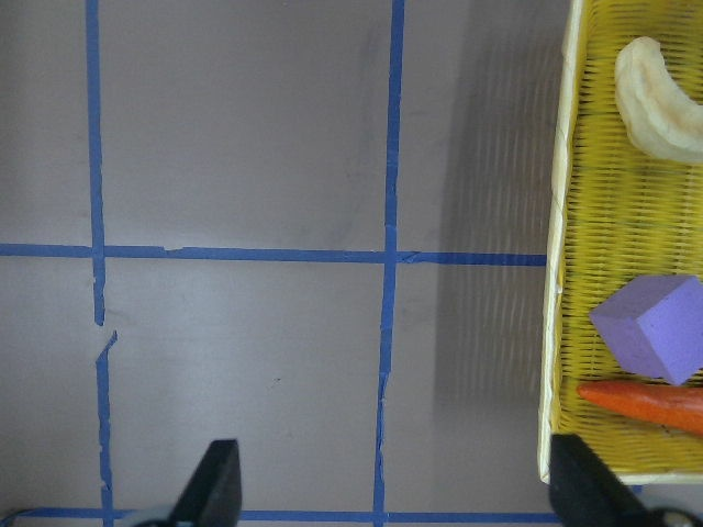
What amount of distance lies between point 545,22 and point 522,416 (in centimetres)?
33.3

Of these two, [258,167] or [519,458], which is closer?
[258,167]

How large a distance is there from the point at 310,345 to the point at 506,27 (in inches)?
12.10

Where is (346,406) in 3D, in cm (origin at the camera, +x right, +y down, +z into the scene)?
(-0.6, 12.5, 44.9)

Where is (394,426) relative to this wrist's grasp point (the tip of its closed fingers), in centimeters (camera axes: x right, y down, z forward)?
(2.5, 8.5, 29.2)

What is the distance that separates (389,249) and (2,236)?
0.32 meters

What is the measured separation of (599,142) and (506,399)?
0.759 feet

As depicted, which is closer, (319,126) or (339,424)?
(319,126)

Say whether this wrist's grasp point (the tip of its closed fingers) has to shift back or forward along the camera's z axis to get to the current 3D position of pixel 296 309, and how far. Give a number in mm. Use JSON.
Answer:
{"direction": "forward", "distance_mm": 276}

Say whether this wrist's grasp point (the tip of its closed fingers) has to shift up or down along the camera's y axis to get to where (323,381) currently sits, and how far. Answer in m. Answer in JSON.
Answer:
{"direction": "down", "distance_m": 0.044}

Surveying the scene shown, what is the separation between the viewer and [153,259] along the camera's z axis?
429mm

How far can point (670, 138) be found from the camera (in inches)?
14.62

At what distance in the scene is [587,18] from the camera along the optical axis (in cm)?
37.2

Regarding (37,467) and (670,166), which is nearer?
(670,166)

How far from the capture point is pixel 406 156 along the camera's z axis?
0.42 meters

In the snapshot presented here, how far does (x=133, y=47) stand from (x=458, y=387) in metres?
0.39

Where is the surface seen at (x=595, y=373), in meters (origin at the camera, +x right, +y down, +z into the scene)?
(0.208, 0.093, 0.435)

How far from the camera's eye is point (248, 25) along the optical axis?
0.41 m

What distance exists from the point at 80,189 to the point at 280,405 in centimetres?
24.8

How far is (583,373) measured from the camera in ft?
1.42

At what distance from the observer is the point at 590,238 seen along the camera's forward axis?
0.42 m

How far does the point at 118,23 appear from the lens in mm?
403

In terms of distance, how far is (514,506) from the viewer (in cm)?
46.5

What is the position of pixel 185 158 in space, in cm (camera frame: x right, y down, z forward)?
(-13.8, -8.8, 41.8)

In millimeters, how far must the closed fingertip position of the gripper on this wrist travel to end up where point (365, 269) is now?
278
